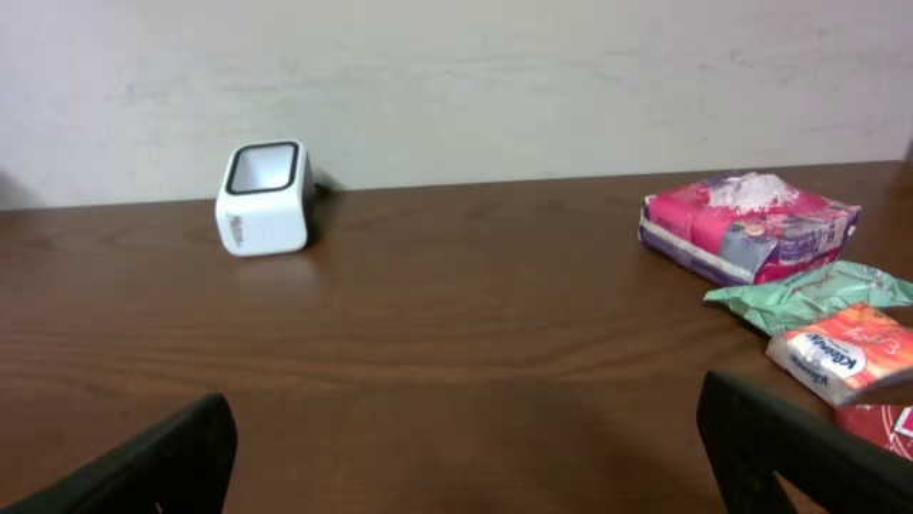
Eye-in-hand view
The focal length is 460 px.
- Suppose you drive the end effector forward by 30 centimeters. Would you still come up short of the teal packet at column 785, row 304? True or false?
- False
- Exercise: find the lateral displacement from the fingertips to the teal packet at column 785, row 304.
- Right by 23.2 centimeters
